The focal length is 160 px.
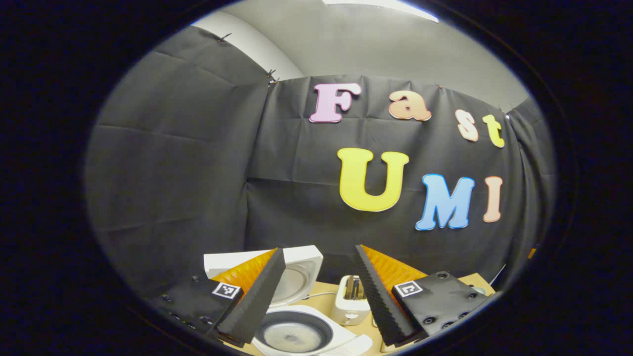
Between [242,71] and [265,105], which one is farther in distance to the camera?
[265,105]

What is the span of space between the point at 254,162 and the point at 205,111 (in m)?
0.464

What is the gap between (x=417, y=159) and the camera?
72.0 cm

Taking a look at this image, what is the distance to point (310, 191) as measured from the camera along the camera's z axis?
2.755 feet

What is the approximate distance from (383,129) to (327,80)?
580 millimetres

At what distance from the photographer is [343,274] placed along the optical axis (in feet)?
2.502

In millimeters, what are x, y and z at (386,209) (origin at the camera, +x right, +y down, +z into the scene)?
(360, 173, 745)

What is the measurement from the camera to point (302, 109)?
92.3 cm

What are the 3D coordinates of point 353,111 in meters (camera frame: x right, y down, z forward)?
(0.219, -0.465, 0.846)

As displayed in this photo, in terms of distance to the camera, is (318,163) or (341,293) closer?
(341,293)

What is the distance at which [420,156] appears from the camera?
0.715 metres

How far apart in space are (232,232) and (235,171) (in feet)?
1.299

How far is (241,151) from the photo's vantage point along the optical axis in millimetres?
843

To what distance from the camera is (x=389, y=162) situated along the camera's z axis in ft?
2.493

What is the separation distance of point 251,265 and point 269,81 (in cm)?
135.6

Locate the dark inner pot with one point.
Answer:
[296, 335]

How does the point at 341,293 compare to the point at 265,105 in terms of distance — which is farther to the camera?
the point at 265,105

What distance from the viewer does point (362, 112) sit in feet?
2.723
